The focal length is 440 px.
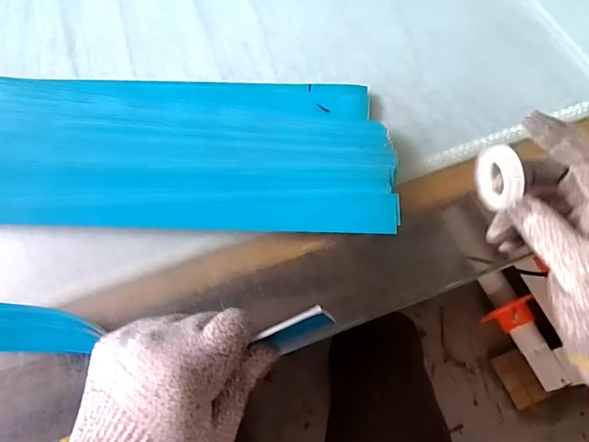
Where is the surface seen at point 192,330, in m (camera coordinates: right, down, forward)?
(-0.054, 0.058, 0.231)

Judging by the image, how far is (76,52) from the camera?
17.59 inches

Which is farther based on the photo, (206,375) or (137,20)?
(137,20)

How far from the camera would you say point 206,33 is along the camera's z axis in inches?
17.96

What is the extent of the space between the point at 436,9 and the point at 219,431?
443mm

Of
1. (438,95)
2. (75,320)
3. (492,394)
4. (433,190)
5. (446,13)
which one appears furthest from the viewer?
(492,394)

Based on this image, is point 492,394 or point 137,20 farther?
point 492,394

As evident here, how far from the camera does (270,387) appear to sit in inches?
40.66

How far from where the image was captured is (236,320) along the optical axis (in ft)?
0.775

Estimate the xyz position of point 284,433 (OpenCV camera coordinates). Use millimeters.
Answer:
(-24, 486, 1006)

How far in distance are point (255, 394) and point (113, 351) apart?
86.8 centimetres

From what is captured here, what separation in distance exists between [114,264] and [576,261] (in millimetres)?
312

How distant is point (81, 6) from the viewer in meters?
0.479

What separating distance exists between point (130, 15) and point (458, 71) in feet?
1.137

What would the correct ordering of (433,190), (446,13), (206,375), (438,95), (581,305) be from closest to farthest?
1. (206,375)
2. (581,305)
3. (433,190)
4. (438,95)
5. (446,13)

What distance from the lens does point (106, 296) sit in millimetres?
328

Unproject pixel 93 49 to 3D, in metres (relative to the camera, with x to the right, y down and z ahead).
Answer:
(-0.205, -0.175, 0.450)

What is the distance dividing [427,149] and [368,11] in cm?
17.8

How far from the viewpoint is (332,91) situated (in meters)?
0.405

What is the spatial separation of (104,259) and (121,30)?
10.25 inches

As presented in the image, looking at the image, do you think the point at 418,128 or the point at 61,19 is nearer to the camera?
the point at 418,128

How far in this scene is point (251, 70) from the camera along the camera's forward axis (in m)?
0.430

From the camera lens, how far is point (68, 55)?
0.447m
